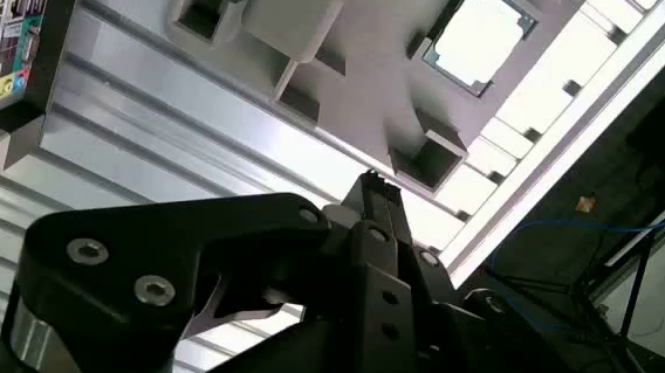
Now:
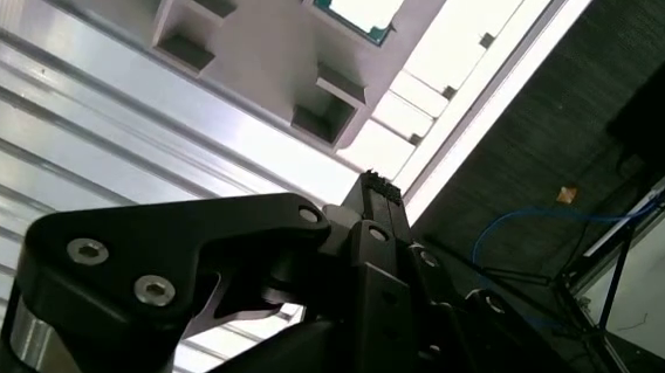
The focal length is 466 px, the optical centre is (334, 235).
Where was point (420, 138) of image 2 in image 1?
[503, 177]
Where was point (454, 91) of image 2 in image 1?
[539, 135]
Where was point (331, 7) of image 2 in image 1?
[438, 63]
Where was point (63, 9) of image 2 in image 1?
[178, 61]
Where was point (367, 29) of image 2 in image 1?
[469, 83]
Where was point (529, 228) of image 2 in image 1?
[548, 237]
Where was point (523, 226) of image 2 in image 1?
[542, 235]
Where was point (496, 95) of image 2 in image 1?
[579, 139]
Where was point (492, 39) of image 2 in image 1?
[579, 87]
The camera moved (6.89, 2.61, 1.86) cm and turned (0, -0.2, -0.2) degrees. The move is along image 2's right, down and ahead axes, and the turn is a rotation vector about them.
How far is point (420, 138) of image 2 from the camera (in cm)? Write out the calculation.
In image 1: (503, 177)
Lens distortion: small
Corrected for the turn = (503, 177) rotated by (0, 0.2, 0.2) degrees = (505, 178)
Disparity in x = 505 − 420 = 85 px
Pixels from centre = 505 − 334 = 171 px
Depth = (focal length × move right − pixels from centre × move ahead) ÷ disparity = (466 × 6.89 − 171 × 1.86) ÷ 85 = (3210.74 − 318.06) ÷ 85 = 2892.68 ÷ 85 = 34.0 cm
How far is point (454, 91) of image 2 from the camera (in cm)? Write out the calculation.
In image 1: (539, 135)
Lens distortion: small
Corrected for the turn = (539, 135) rotated by (0, 0.2, 0.2) degrees = (541, 136)
Disparity in x = 541 − 454 = 87 px
Pixels from centre = 541 − 334 = 207 px
Depth = (focal length × move right − pixels from centre × move ahead) ÷ disparity = (466 × 6.89 − 207 × 1.86) ÷ 87 = (3210.74 − 385.02) ÷ 87 = 2825.72 ÷ 87 = 32.5 cm
